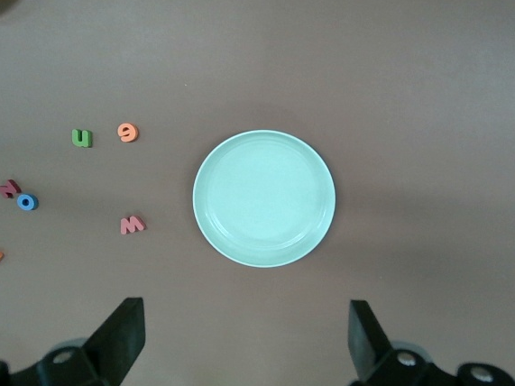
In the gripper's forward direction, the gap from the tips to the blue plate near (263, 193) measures 0.343m.
